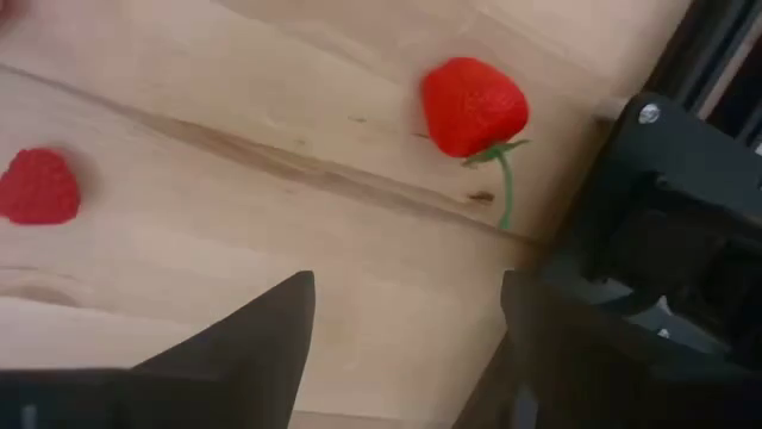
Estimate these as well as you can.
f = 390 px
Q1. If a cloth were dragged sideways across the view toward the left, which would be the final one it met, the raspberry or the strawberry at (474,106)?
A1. the raspberry

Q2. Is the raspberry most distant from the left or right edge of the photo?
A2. right

